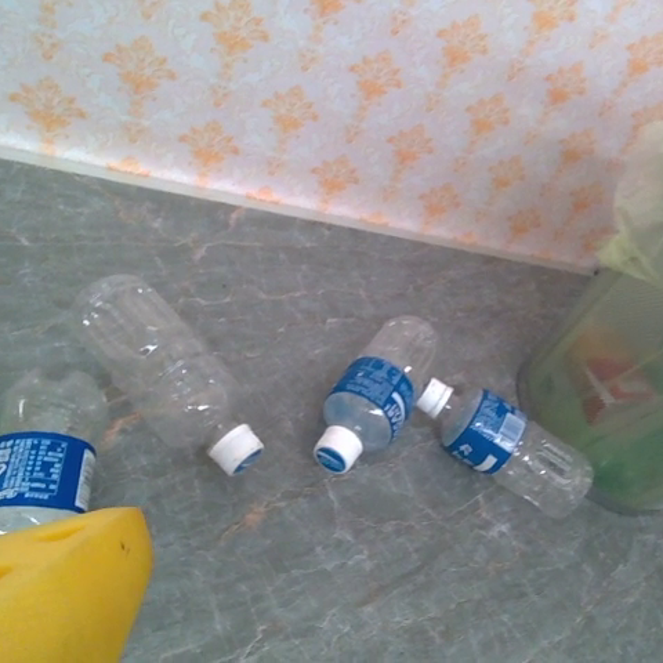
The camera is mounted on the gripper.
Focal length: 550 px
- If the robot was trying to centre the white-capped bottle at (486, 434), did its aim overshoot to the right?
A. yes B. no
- B.
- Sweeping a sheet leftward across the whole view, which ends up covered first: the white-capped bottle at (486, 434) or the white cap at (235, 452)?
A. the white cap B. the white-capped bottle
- B.
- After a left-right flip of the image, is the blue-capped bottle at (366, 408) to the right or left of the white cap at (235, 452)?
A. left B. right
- A.
